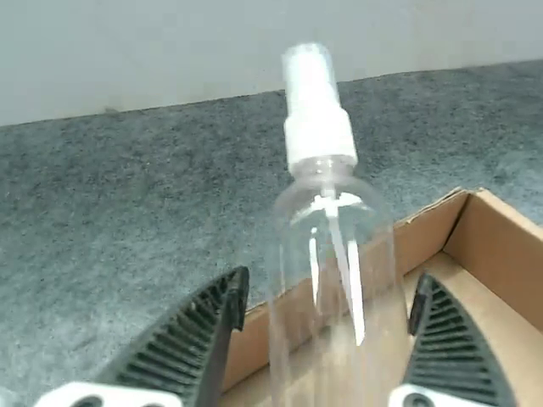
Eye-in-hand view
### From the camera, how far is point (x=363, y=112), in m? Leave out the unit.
0.271

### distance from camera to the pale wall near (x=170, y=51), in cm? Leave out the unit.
25.9

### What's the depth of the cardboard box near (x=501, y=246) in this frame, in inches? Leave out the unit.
6.4

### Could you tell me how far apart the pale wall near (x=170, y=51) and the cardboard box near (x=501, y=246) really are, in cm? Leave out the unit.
22.8

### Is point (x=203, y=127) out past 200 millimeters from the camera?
Yes.

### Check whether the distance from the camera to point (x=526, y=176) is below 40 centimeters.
Yes.

